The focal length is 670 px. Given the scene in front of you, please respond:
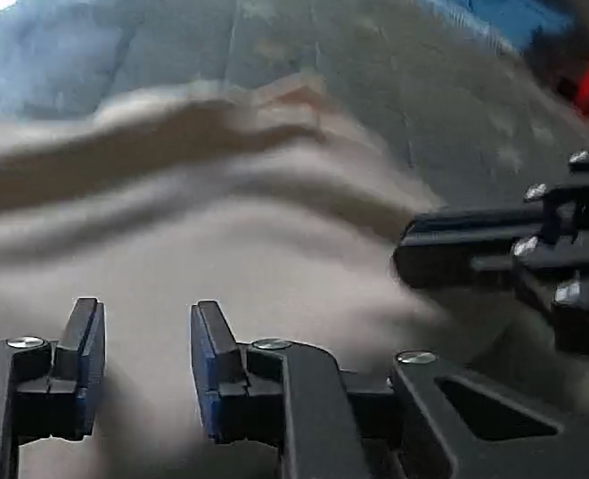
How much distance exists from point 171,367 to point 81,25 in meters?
0.248

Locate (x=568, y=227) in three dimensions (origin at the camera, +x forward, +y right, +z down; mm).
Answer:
(205, 91, -2)

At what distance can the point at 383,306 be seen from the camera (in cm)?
21.2

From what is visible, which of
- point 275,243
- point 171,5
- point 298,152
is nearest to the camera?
point 275,243

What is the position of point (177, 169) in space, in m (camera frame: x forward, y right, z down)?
(0.240, -0.043, -0.025)

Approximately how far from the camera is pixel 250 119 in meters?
0.265

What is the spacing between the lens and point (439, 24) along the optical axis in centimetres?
50.8

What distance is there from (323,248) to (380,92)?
18.6 centimetres

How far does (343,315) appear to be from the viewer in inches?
8.05

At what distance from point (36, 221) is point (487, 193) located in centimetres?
23.1

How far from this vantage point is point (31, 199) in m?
0.210

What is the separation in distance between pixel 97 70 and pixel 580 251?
24.6cm

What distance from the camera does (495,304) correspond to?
9.40 inches

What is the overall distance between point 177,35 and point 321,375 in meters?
0.307

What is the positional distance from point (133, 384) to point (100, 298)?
0.033 meters

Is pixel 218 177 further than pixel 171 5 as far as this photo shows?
No

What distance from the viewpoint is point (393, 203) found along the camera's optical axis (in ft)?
0.830

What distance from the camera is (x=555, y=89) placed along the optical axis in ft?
5.767

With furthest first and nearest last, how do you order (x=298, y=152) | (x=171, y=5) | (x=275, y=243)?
(x=171, y=5), (x=298, y=152), (x=275, y=243)

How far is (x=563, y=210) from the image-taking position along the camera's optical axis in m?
0.209

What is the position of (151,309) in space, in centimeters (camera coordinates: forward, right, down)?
(18.8, -4.1, 2.1)

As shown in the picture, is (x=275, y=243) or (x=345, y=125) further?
(x=345, y=125)
